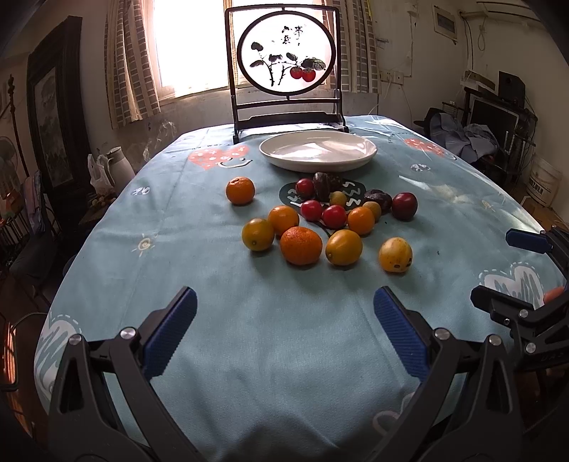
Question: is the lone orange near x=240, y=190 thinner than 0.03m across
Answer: no

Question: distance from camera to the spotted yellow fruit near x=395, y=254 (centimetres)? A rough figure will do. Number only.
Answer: 20

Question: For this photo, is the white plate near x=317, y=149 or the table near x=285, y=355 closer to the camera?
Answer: table

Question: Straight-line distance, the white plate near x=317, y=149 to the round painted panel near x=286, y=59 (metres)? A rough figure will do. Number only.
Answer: 0.34

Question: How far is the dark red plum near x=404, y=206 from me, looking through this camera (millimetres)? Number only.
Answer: 271

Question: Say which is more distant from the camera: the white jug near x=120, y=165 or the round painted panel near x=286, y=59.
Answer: white jug

